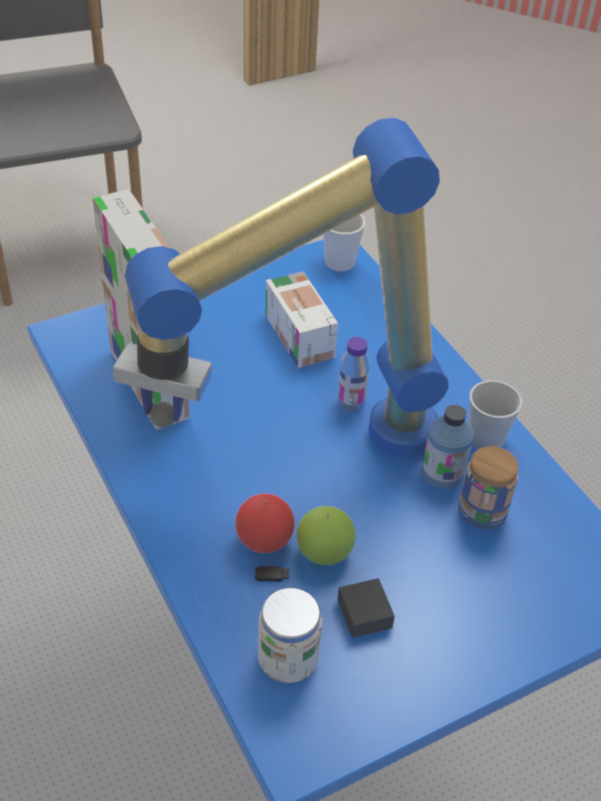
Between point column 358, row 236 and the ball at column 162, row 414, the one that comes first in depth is the ball at column 162, row 414.
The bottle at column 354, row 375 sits 158 cm from the camera.
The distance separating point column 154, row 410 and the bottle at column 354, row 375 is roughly 32 cm.
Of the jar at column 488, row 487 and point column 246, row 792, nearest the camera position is the jar at column 488, row 487.
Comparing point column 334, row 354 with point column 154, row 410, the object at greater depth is point column 334, row 354.
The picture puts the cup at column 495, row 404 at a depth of 160 cm.
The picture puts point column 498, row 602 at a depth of 141 cm.
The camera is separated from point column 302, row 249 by 192 cm.
